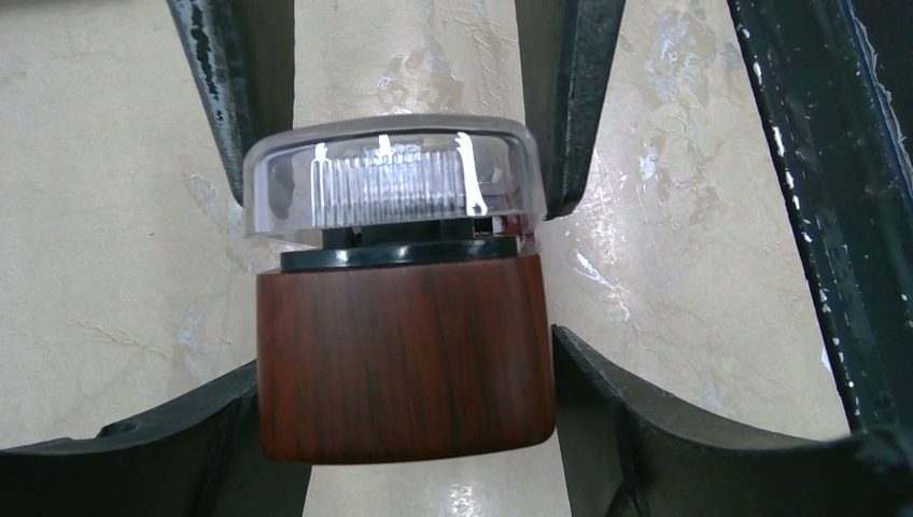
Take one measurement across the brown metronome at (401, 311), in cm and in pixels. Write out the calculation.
True size ≈ 4.9 cm
Edges: (388, 116), (412, 459)
Apparent size = √((412 - 388)² + (459 - 116)²) = 344 px
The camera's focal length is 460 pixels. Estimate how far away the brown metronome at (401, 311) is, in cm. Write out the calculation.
Depth = focal length · true size / apparent size = 460 · 4.9 / 344 = 6.6 cm
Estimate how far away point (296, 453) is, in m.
0.070
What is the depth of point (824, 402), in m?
0.247
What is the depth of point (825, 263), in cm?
25.4
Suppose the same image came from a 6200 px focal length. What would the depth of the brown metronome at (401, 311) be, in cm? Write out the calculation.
Depth = focal length · true size / apparent size = 6200 · 4.9 / 344 = 88.3 cm
